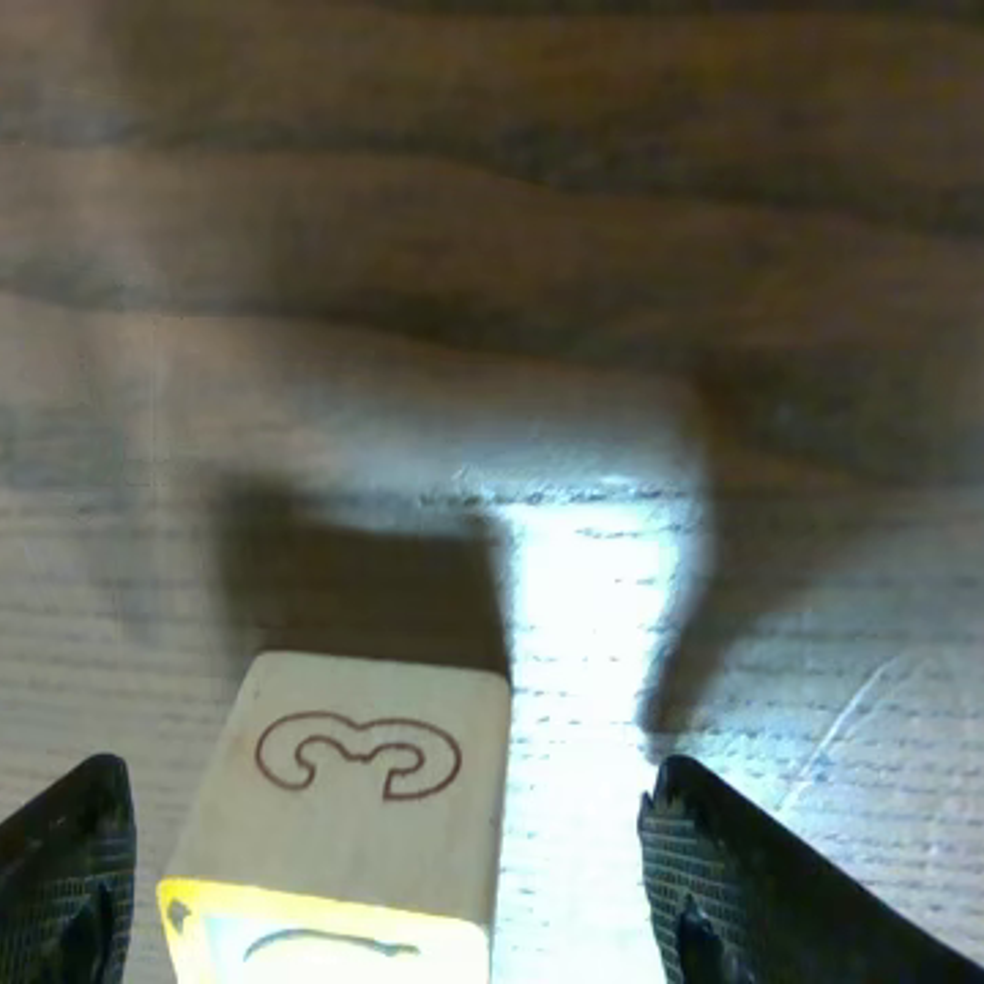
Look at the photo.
How far off is the block from the hand's fingertips, in millimeters? The fingertips are 18 millimetres from the block.
